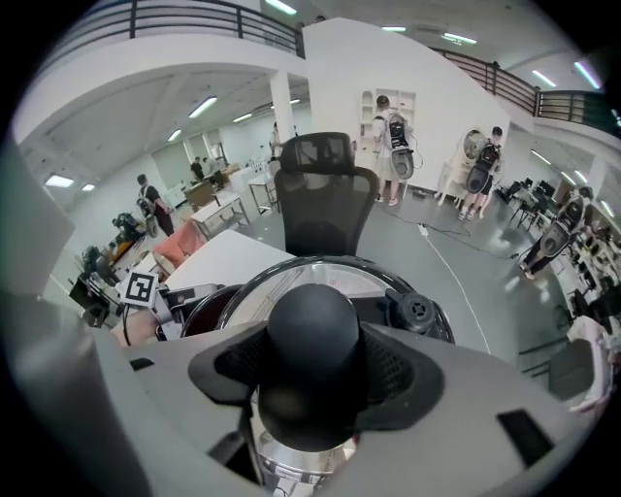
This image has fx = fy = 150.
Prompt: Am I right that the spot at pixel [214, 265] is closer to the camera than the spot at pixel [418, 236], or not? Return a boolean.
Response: True

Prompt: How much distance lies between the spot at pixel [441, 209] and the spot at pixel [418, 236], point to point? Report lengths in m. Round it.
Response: About 1.1 m.

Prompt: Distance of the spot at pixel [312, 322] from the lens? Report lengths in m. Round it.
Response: Close to 0.1 m.

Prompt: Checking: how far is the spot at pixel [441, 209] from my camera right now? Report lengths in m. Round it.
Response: It's 2.1 m away.

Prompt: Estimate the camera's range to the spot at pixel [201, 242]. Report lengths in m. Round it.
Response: 1.8 m, roughly.

